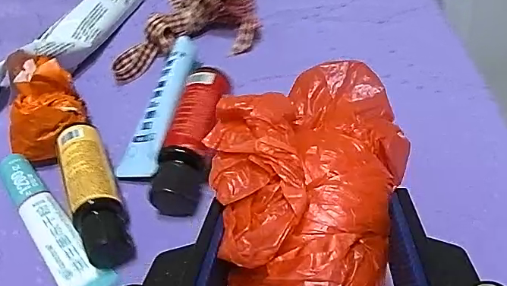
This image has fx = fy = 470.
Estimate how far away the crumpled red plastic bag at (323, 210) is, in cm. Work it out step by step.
Actual span: about 4.0 cm
Endpoints: (224, 223), (388, 203)
Span in the image = sqrt((388 - 224)^2 + (223 - 203)^2) = 165 px
Depth = focal length * actual span / span in the image = 470 * 4.0 / 165 = 11.4 cm
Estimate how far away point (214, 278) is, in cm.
9.2
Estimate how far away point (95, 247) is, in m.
0.157
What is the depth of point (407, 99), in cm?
22.9
